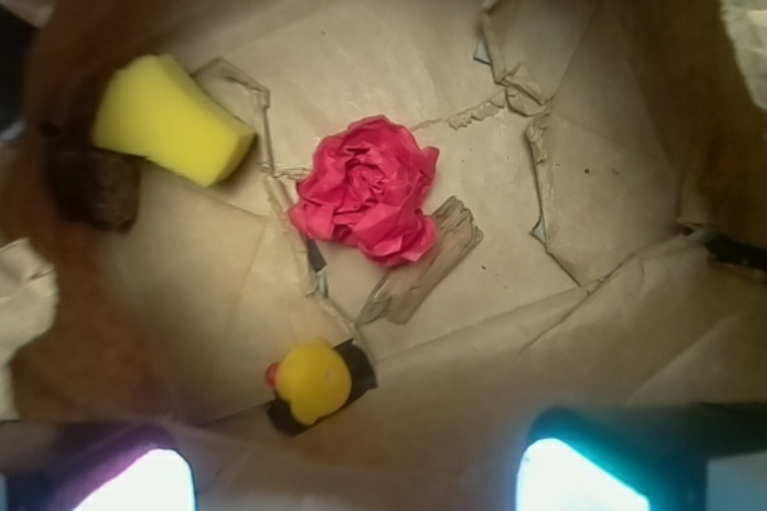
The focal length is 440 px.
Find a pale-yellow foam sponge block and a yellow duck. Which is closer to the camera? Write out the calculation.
Pale-yellow foam sponge block: at (172, 119), depth ≈ 16.9 cm
Yellow duck: at (315, 380), depth ≈ 19.2 cm
Compare the depths: 16.9 < 19.2
Closer to the camera: pale-yellow foam sponge block
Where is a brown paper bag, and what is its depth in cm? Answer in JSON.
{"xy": [573, 166], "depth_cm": 18.7}
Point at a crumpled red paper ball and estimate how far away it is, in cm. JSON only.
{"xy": [371, 189], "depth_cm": 16.2}
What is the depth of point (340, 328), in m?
0.20
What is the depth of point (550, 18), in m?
0.18
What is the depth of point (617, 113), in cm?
18.1
